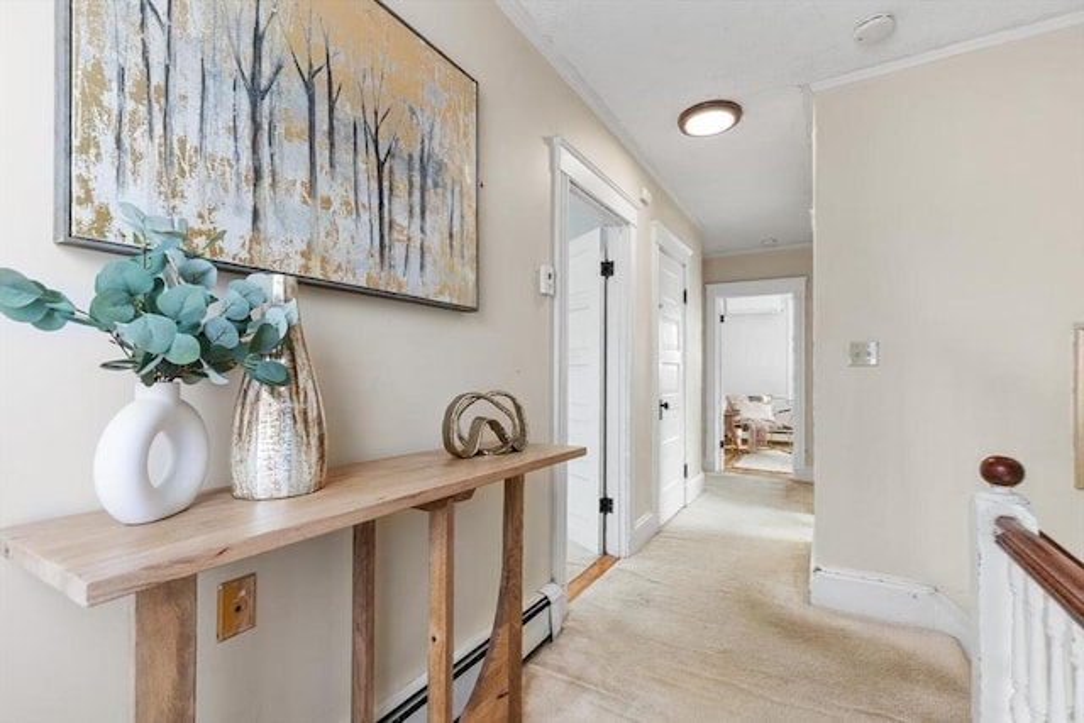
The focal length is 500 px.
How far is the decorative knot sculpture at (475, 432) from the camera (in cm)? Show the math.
Opposite edges: (442, 424), (527, 424)
True size ≈ 22.3 cm
Size in the image = 527 − 442 = 85 px
Depth = focal length × true size / size in the image = 500 × 22.3 / 85 = 131.2 cm
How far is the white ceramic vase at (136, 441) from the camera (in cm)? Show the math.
Opposite edges: (140, 383), (140, 524)
True size ≈ 20.1 cm
Size in the image = 524 − 383 = 141 px
Depth = focal length × true size / size in the image = 500 × 20.1 / 141 = 71.3 cm
